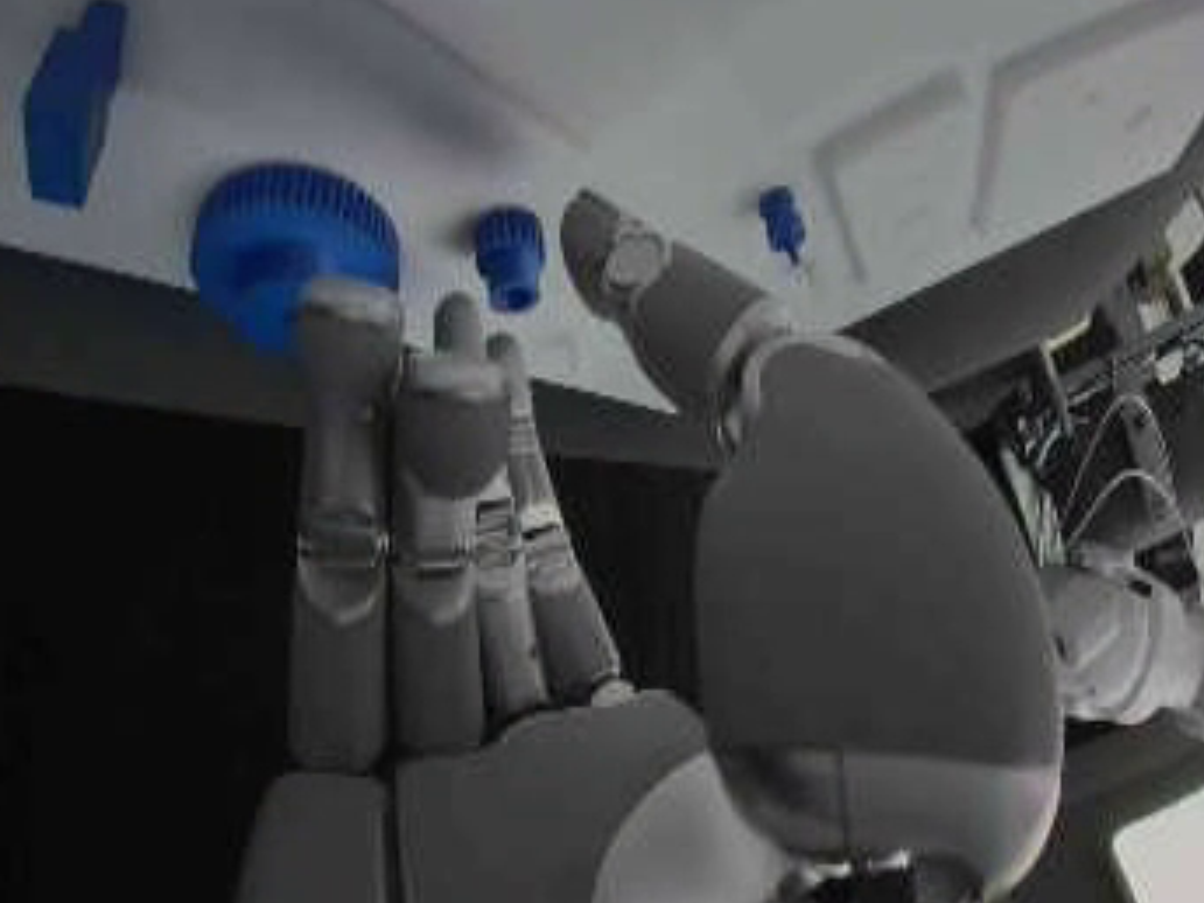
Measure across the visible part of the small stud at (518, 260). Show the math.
Real span ≈ 1.9 cm
Endpoints: (477, 260), (544, 260)
Span in pixels = 544 - 477 = 67 px
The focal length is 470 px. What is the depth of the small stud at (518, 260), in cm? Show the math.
Distance = focal length * real span / span in pixels = 470 * 1.9 / 67 = 13.3 cm
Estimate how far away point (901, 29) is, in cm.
9.8
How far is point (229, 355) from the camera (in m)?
0.156
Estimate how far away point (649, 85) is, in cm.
9.7
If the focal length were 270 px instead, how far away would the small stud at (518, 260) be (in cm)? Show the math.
Distance = focal length * real span / span in pixels = 270 * 1.9 / 67 = 7.7 cm
